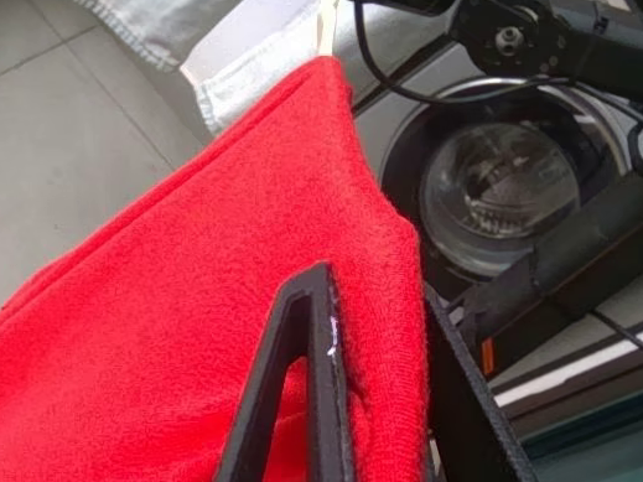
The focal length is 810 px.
which of the spot at pixel (45, 134) and the washing machine at (497, 190) does the camera see from farther away
(A) the spot at pixel (45, 134)
(B) the washing machine at (497, 190)
=> B
What's the z-distance of the spot at pixel (145, 167) from the camera?
(A) 0.90 meters
(B) 1.53 meters
=> B
Tell me how far into the scene the spot at pixel (236, 289) sits, measured from the camera.
(A) 0.17 meters
(B) 0.08 meters
=> A
How distant is the spot at pixel (45, 134) from the washing machine at (497, 190)?
(A) 3.26 meters
(B) 0.47 meters
(C) 0.90 meters
(D) 1.71 meters
=> C
Which has the lower depth value, the spot at pixel (242, 241) or the spot at pixel (455, 128)?
(A) the spot at pixel (455, 128)
(B) the spot at pixel (242, 241)
=> B
What's the z-distance of the spot at pixel (200, 125) from the camera?
(A) 5.78 meters
(B) 1.69 meters
(C) 3.13 meters
=> B
How far does the camera sit from the spot at pixel (542, 136)?
(A) 1.62 meters
(B) 1.09 meters
=> A
